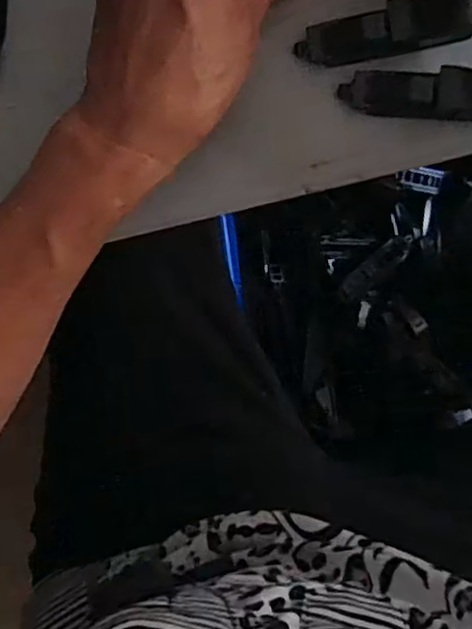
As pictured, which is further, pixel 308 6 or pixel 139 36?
pixel 308 6

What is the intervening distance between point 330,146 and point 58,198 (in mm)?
123

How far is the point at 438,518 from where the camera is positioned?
22.11 inches

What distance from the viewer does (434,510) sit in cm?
56.4

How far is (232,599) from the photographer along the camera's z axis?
0.912 ft

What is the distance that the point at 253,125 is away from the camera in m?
0.293

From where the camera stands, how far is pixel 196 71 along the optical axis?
0.238 metres

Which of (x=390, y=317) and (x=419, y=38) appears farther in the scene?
(x=390, y=317)

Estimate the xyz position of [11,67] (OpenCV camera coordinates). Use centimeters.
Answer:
(-10.7, -11.8, 29.6)

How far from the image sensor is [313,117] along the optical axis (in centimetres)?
29.0

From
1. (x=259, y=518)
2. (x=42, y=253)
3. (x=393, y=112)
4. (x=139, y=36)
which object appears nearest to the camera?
(x=139, y=36)

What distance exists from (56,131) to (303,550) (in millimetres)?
259

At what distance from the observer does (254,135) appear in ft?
0.963

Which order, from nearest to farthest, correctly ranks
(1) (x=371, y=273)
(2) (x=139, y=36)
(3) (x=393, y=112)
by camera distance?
(2) (x=139, y=36)
(3) (x=393, y=112)
(1) (x=371, y=273)

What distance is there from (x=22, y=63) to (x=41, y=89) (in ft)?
0.049

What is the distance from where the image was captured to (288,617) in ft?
0.897

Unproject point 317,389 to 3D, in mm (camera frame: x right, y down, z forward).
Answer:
(71, 65, 594)

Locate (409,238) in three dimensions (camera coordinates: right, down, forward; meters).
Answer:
(0.149, -0.067, 0.574)

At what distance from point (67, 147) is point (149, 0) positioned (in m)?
0.066

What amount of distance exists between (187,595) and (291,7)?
254 millimetres

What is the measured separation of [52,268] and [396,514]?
1.352 feet

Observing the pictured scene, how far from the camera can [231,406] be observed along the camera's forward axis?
44.1 centimetres
